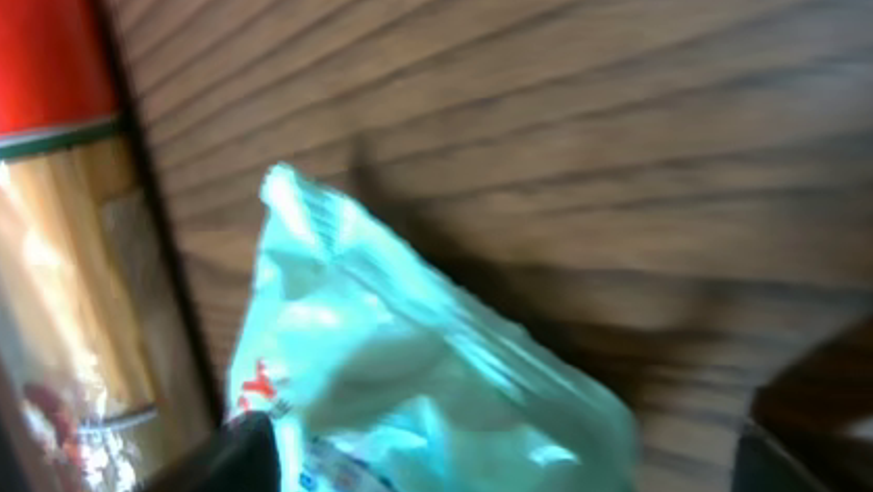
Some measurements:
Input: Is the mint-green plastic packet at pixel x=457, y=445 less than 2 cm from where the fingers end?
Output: Yes.
